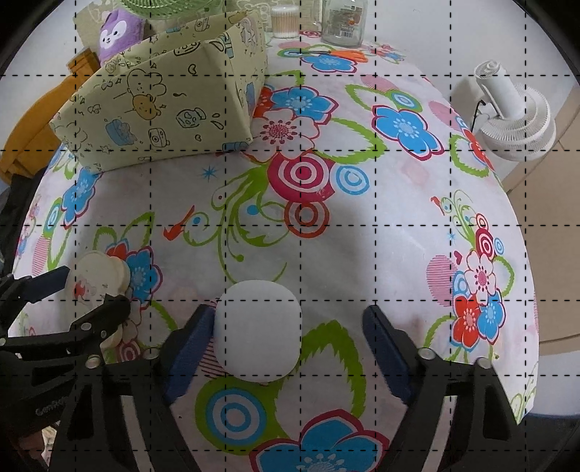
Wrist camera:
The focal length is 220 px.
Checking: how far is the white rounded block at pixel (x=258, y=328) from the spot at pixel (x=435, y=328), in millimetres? About 113 mm.
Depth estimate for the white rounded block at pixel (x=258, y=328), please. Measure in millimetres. About 108 mm.
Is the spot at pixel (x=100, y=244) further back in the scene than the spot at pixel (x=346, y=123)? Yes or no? No.
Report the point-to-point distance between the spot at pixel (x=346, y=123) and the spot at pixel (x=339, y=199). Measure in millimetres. About 89 mm.
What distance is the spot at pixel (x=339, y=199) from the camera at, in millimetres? About 151 mm.
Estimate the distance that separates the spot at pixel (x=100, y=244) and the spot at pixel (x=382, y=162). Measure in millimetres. About 254 mm.
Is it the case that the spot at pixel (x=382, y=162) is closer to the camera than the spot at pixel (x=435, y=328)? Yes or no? No.
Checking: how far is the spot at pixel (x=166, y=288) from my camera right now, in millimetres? About 132 mm.
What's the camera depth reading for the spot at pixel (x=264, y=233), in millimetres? About 143 mm.
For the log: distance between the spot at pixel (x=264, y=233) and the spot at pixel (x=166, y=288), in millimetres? About 77 mm.
